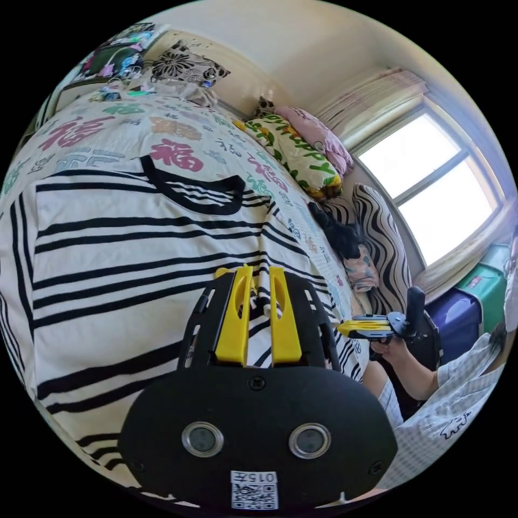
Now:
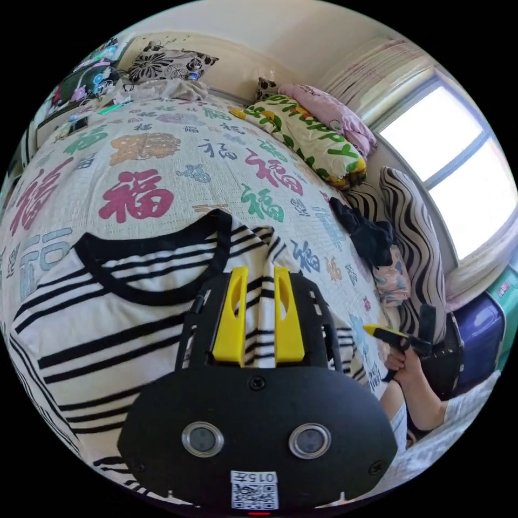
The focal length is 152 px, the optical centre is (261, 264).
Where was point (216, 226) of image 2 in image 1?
[234, 186]
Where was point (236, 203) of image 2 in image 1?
hidden
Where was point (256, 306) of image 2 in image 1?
[260, 236]
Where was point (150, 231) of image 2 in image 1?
[189, 176]
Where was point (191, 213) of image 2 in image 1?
[216, 177]
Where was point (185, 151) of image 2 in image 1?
[207, 141]
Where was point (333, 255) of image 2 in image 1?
[310, 236]
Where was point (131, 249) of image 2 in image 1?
[176, 179]
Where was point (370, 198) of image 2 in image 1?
[343, 208]
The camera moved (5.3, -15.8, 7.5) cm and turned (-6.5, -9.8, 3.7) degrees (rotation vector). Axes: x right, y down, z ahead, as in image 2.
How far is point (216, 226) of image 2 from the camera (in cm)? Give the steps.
Same point in image 1: (234, 186)
Lens distortion: too large to triangulate
Estimated depth ≈ 24.3 cm
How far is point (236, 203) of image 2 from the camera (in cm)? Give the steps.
Same point in image 1: hidden, so can't triangulate
Estimated depth ≈ 30.6 cm
